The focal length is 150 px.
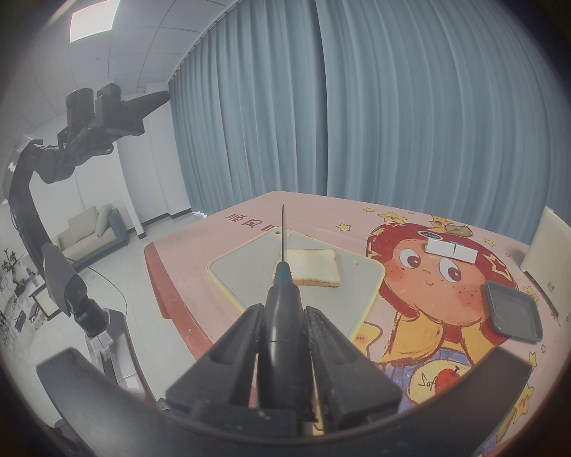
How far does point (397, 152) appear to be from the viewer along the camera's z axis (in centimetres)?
71.6

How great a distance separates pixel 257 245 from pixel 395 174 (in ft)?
3.018

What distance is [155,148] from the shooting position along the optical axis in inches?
87.33

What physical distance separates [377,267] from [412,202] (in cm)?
86.7

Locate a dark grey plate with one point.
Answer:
(513, 311)

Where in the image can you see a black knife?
(282, 236)

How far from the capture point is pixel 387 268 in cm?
22.4

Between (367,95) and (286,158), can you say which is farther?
(286,158)

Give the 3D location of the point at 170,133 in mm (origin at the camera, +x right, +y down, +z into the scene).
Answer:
(-2274, -1877, 2294)

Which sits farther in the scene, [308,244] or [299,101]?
[299,101]

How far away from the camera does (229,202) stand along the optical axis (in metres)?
2.016

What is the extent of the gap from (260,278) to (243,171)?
5.252ft

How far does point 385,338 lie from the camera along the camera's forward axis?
0.129 m

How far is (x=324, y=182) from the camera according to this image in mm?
1094

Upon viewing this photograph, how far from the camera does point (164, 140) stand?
227.2 centimetres

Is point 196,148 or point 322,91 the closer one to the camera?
point 322,91

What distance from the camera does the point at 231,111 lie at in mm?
1325

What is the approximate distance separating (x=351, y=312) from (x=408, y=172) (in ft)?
3.144

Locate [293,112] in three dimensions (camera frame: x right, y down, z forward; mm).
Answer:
(59, -848, 961)
